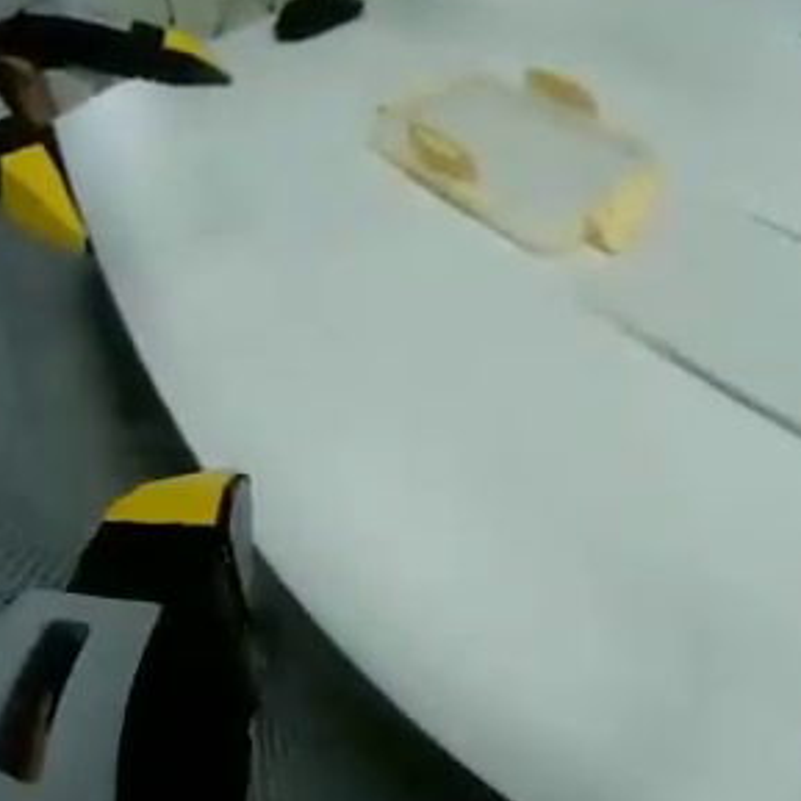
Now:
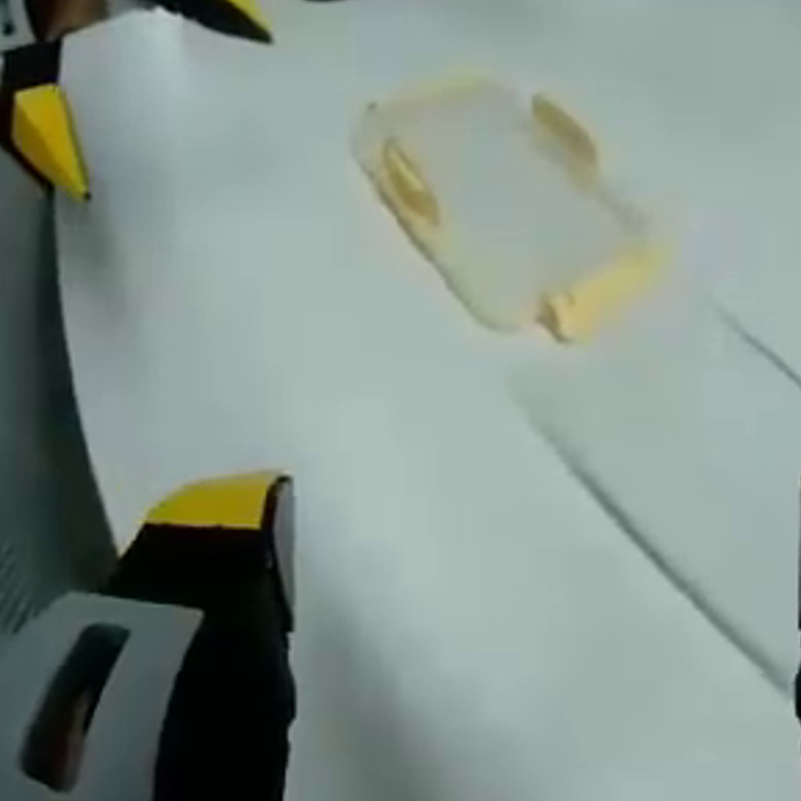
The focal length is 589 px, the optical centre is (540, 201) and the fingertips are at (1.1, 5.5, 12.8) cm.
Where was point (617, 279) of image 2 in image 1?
[638, 196]
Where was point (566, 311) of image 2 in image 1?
[608, 228]
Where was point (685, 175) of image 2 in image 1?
[674, 113]
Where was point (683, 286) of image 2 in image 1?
[696, 196]
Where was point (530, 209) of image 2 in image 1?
[549, 159]
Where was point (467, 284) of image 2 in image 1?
[511, 224]
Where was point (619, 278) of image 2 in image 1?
[639, 194]
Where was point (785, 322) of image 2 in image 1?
[795, 207]
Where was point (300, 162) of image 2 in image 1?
[321, 166]
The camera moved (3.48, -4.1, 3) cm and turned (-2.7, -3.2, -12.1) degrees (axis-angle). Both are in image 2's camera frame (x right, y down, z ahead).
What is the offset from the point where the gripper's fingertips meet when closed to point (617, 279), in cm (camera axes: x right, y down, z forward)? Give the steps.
In image 1: (638, 196)
Lens distortion: small
Without the rotation = (638, 196) rotated by (2.7, 3.2, 12.1) degrees = (674, 193)
Parallax in y = 193 − 279 = -86 px
Pixels from centre = 193 − 201 = -8 px
Depth = (focal length × move down − pixels from centre × move ahead) ÷ parallax = (589 × (-4.1) − (-8) × 3) ÷ (-86) = (-2414.9 − (-24)) ÷ (-86) = -2390.9 ÷ (-86) = 27.8 cm
Right of the camera = (x − centre x) × depth ÷ focal length = (617 − 540) × 27.8 ÷ 589 = 3.6 cm
Down from the camera = (y − centre y) × depth ÷ focal length = (279 − 201) × 27.8 ÷ 589 = 3.7 cm
From the fingertips = (right, down, depth) − fingertips = (3.6, 3.7, 27.8) − (1.1, 5.5, 12.8) = (2.5, -1.8, 15.0) cm
If I closed now, would that point be between the fingertips? no
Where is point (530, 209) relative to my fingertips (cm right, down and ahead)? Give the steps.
In image 1: (549, 159)
Lens distortion: small
Without the rotation = (549, 159) rotated by (2.7, 3.2, 12.1) degrees = (593, 137)
Parallax in y = 137 − 209 = -72 px
Pixels from centre = 137 − 201 = -64 px
Depth = (focal length × move down − pixels from centre × move ahead) ÷ parallax = (589 × (-4.1) − (-64) × 3) ÷ (-72) = (-2414.9 − (-192)) ÷ (-72) = -2222.9 ÷ (-72) = 30.9 cm
Right of the camera = (x − centre x) × depth ÷ focal length = (530 − 540) × 30.9 ÷ 589 = -0.5 cm
Down from the camera = (y − centre y) × depth ÷ focal length = (209 − 201) × 30.9 ÷ 589 = 0.4 cm
From the fingertips = (right, down, depth) − fingertips = (-0.5, 0.4, 30.9) − (1.1, 5.5, 12.8) = (-1.6, -5.1, 18.1) cm
If I closed now, would that point be between the fingertips? no
